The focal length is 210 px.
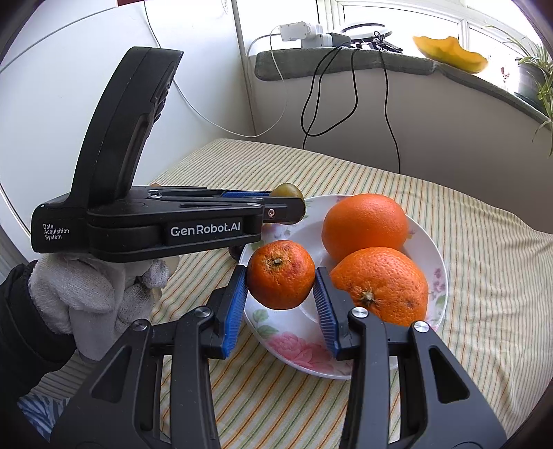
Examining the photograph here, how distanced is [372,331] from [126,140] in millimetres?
124

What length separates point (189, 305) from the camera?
179mm

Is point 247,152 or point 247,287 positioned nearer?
point 247,287

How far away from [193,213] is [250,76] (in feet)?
1.805

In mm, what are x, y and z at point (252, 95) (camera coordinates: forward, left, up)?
(517, 72, 340)

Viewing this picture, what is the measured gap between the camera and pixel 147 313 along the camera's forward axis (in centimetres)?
11.2

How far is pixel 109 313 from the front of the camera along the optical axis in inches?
3.43

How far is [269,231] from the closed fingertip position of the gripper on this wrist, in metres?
0.075

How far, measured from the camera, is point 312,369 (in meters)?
0.104

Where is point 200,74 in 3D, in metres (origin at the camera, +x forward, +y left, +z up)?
(0.381, 0.176, 0.328)

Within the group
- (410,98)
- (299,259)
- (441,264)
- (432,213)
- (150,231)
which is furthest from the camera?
(410,98)

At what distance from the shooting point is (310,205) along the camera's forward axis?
0.220 meters

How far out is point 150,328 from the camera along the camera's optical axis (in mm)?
64

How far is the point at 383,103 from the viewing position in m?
0.346

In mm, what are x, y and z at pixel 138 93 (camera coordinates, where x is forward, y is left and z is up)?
(66, 61, 55)

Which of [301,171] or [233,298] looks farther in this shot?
[301,171]

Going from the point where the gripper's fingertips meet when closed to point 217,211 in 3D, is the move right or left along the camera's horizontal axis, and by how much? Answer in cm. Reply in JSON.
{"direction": "left", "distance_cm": 2.7}

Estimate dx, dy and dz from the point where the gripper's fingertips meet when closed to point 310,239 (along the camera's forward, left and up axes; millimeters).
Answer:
(81, -31, 16)

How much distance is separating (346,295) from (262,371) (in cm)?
10.0

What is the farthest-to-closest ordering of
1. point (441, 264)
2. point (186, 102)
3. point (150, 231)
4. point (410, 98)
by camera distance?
point (186, 102)
point (410, 98)
point (441, 264)
point (150, 231)

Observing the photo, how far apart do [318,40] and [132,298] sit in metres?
0.556

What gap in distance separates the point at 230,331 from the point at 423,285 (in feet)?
0.352

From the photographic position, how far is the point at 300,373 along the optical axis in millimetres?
126

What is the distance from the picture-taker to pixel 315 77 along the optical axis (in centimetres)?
39.0

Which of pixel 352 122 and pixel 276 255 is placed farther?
pixel 352 122

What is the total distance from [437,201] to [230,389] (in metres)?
0.326

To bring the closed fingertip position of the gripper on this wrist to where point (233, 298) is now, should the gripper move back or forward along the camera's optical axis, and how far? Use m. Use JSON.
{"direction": "back", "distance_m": 0.041}
